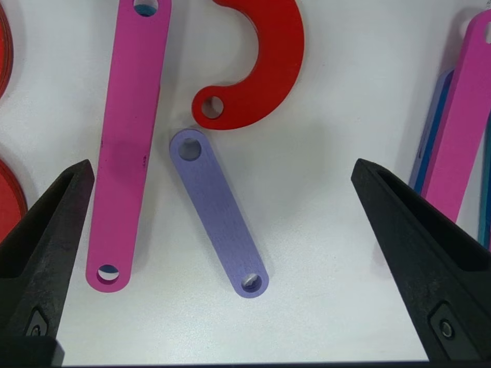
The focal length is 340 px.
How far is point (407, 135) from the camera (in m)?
0.159
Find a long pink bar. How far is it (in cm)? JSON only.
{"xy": [139, 42], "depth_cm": 12.8}
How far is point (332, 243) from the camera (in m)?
0.168
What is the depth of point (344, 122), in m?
0.155
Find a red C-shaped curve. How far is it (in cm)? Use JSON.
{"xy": [250, 97], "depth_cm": 14.2}
